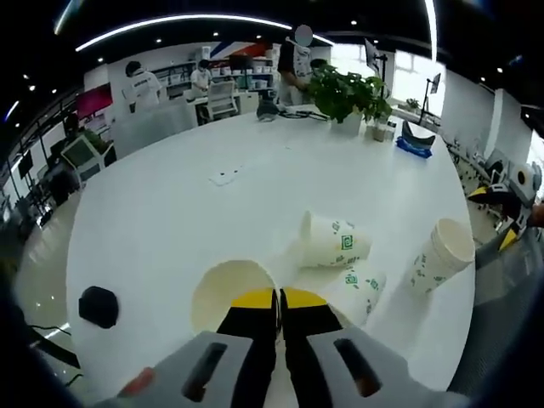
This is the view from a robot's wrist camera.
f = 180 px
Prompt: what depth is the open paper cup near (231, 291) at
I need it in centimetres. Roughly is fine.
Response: 13 centimetres.

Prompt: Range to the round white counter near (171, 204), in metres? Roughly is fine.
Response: 0.34 metres.

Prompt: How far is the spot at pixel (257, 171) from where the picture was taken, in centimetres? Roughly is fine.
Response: 43 centimetres.

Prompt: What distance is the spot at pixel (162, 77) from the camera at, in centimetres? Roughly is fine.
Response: 307 centimetres.

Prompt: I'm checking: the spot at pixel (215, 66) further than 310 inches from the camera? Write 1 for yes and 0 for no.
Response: 0

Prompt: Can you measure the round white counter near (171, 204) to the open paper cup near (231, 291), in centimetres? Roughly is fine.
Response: 29 centimetres.

